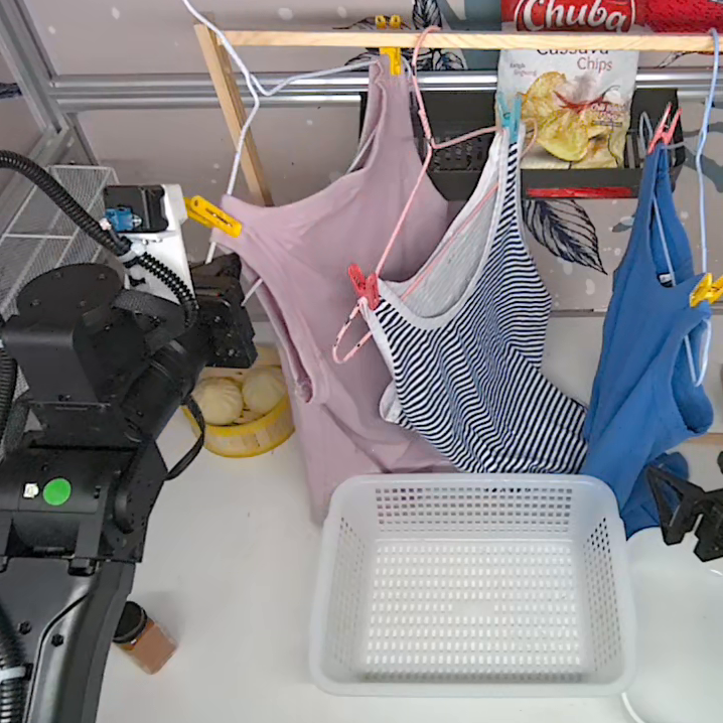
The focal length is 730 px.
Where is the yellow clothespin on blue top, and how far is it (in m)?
(710, 290), 0.636 m
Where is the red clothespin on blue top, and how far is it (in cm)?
(665, 131), 79.9 cm
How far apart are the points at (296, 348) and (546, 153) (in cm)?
40.5
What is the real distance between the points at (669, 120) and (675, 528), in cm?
43.5
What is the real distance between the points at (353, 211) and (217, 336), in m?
0.28
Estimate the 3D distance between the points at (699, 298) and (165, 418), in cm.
44.7
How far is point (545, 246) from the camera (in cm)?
121.5
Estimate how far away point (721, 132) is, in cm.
105.7
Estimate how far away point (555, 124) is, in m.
0.89
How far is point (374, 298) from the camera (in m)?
0.68
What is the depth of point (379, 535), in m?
0.96
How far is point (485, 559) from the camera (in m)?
0.95
